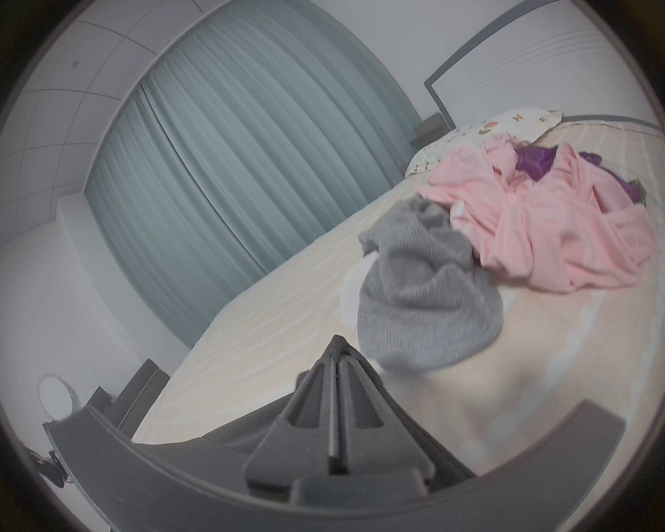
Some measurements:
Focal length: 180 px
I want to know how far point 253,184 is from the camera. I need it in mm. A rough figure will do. About 1176 millimeters
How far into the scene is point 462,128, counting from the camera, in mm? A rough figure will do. About 653 millimeters
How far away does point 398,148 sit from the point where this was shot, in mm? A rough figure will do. About 1178 millimeters
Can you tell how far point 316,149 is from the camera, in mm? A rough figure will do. About 1113 millimeters
